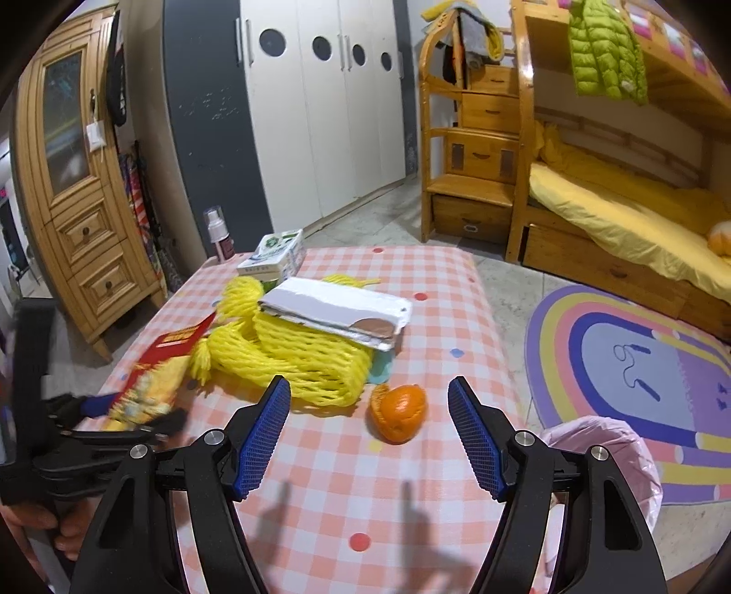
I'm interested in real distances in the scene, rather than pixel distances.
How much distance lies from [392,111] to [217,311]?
7.391 feet

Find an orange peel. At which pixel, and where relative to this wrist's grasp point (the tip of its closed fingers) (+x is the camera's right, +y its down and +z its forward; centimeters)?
[399, 413], offset (1.9, 3.2, 5.0)

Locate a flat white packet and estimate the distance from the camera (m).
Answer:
(333,308), 0.235 m

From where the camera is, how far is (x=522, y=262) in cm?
113.3

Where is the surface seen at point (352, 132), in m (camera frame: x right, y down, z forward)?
(-0.109, -1.140, 1.547)

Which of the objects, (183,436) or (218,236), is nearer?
(183,436)

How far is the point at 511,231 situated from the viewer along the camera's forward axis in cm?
109.2

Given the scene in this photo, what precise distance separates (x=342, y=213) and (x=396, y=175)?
0.784 metres

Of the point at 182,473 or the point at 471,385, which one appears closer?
the point at 182,473

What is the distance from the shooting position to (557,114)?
1490mm

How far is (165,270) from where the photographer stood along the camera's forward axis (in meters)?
1.151

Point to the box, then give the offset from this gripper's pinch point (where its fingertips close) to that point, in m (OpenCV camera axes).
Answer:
[151, 374], offset (-0.185, 0.017, 0.052)

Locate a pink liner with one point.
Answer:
(633, 466)

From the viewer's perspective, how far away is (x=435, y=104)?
2.032 meters

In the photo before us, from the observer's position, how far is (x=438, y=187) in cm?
123.3

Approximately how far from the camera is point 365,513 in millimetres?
142

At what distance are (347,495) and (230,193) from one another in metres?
1.205

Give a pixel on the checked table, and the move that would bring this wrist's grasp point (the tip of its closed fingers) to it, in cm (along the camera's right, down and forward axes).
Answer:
[346, 493], offset (-1.6, 8.1, 2.5)

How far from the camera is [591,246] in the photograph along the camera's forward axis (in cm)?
89.0

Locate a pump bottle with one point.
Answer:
(218, 235)

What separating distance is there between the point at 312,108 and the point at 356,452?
1.595 m

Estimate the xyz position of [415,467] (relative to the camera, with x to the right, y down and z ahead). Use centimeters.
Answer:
(3.1, 10.4, 16.6)

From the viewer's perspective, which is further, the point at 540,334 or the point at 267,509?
the point at 540,334
